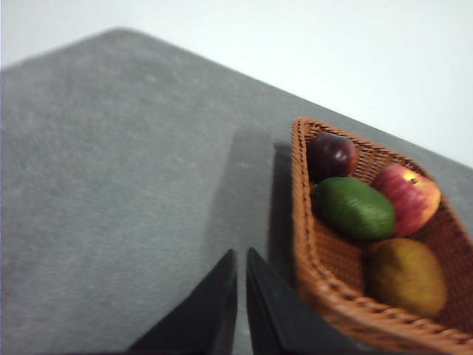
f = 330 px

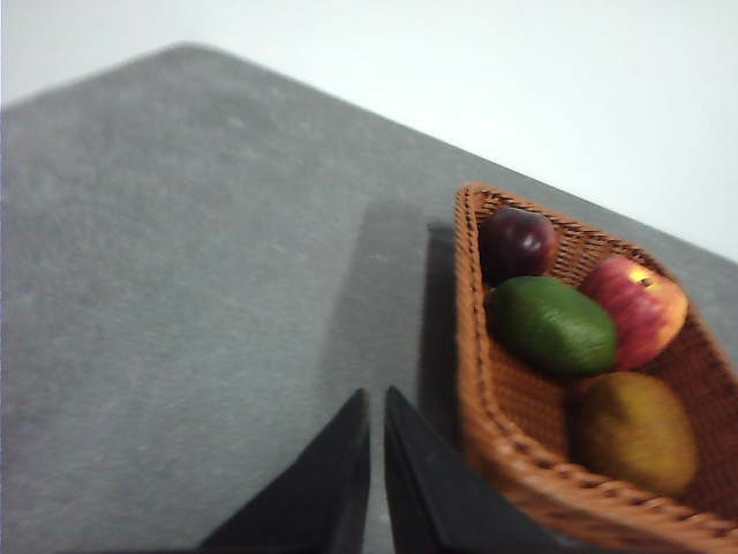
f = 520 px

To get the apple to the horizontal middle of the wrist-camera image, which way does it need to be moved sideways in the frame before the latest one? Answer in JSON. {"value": "left"}
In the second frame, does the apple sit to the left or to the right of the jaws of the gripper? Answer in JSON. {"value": "right"}
